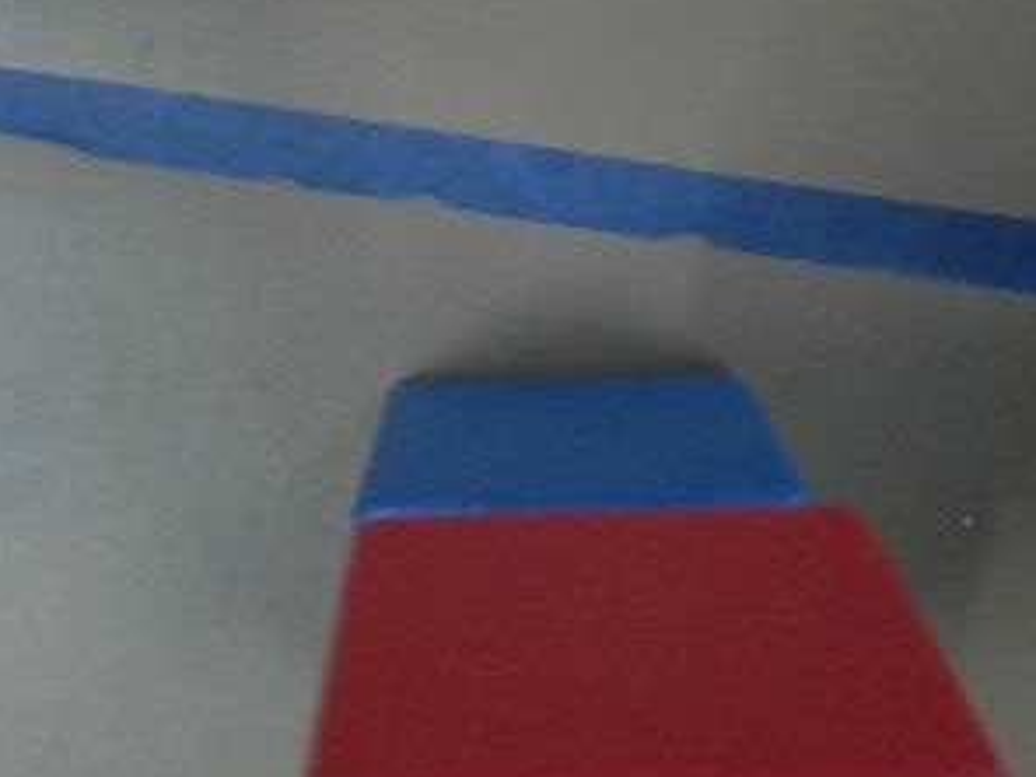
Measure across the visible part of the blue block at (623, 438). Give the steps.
Real size: about 4.8 cm
Opposite edges: (372, 450), (775, 431)
Size in the image = sqrt((775 - 372)^2 + (450 - 431)^2) = 403 px
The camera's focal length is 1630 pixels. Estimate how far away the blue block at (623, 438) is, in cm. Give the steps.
Depth = focal length * real size / size in the image = 1630 * 4.8 / 403 = 19.4 cm
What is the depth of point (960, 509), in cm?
22.3
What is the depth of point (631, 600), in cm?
13.5
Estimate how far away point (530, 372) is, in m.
0.218
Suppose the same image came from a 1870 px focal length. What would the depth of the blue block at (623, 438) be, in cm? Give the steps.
Depth = focal length * real size / size in the image = 1870 * 4.8 / 403 = 22.3 cm
